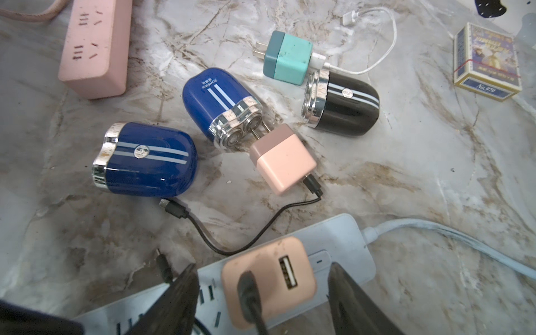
How far across, left or right, is the pale power strip at (342,241) from the jaws, in centimeters? Roughly is fine. Digits only. Count right as positive. -> 5
how far forward along the tool axis is the pale power strip at (342,241) relative to the finger tips
Report lengths in centimeters. Roughly is fine. Digits only. -> 3
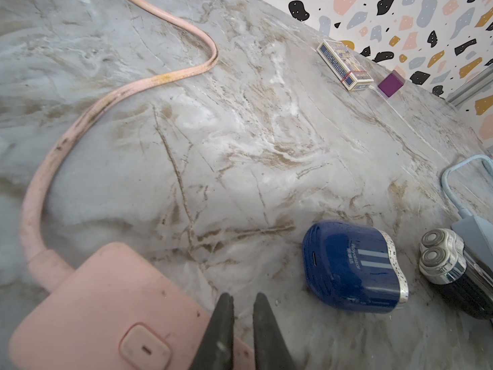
How far across, left or right, is the blue shaver at (354,266) from the jaws, in centimeters? Roughly is fine. Digits only. Positive means right. -> 7
how far forward along the tool axis is the blue shaver at (354,266) relative to the finger tips
Report lengths in centimeters. Roughly is fine. Digits only. -> 4
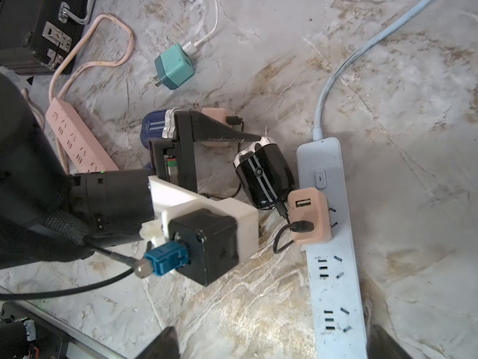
How far across, left or right, is the pink adapter at (308,215) from the jaws, in centimeters? Roughly is fine. Digits only. Positive means right. -> 3
how far forward along the tool axis is the pink adapter at (308,215) relative to the finger tips
Report lengths in centimeters. Roughly is fine. Digits only. -> 9
